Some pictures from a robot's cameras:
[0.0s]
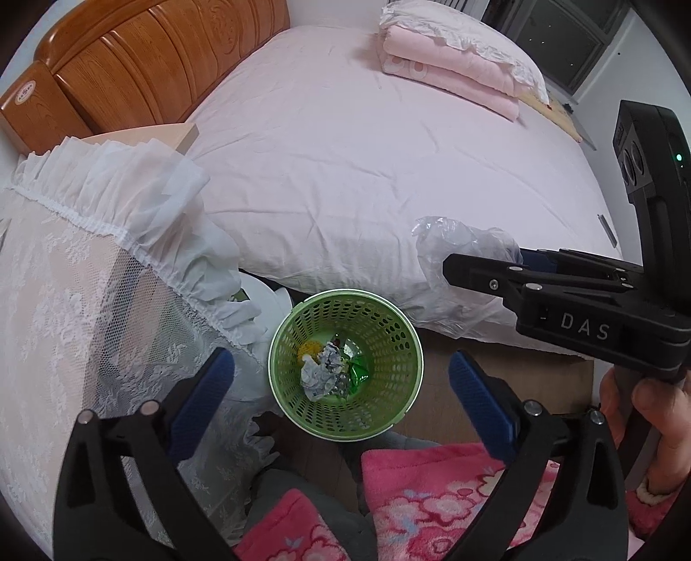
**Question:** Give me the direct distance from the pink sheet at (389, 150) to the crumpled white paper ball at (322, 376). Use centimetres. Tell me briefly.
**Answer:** My estimate is 59 centimeters.

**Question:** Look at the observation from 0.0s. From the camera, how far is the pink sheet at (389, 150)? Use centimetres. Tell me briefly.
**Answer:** Approximately 63 centimeters.

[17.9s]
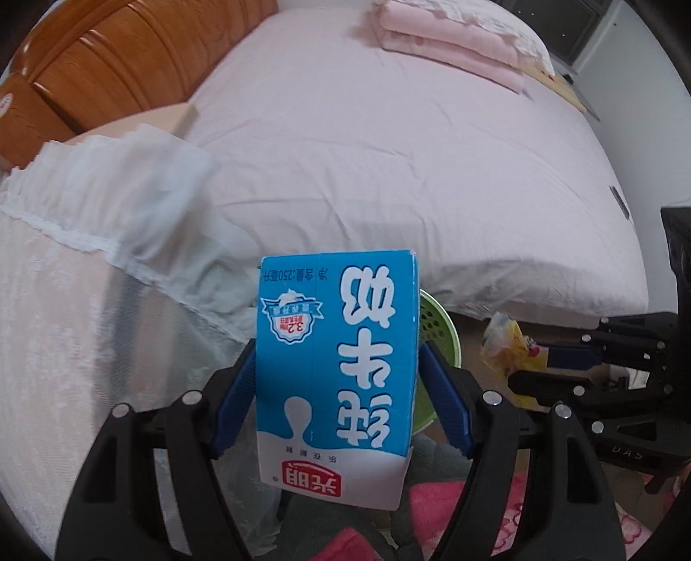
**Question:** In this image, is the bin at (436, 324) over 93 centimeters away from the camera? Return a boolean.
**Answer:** False

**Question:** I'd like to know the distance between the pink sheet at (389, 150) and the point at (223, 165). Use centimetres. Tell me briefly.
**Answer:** My estimate is 36 centimeters.

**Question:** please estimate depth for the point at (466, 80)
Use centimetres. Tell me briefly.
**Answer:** Close to 68 centimeters.

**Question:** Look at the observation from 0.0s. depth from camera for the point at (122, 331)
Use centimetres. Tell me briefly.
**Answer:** Depth: 16 centimeters.

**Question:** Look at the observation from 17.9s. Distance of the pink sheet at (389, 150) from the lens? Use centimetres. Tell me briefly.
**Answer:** Close to 53 centimeters.

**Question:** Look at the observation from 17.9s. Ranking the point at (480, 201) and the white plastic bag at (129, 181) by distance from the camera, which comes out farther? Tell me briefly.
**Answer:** I think the point at (480, 201).

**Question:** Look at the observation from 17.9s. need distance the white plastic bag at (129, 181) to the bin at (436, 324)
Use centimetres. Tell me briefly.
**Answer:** Approximately 45 centimeters.

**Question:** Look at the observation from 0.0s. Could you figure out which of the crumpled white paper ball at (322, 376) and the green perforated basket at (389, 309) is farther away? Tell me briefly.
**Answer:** I'd go with the crumpled white paper ball.

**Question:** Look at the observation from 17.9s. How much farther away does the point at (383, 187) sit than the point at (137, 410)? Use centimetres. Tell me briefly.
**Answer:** Around 37 centimeters deeper.

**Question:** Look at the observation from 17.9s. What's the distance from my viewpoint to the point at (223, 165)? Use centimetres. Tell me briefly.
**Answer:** Roughly 49 centimeters from the viewpoint.

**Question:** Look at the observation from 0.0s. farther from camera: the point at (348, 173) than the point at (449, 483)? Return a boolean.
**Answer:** True

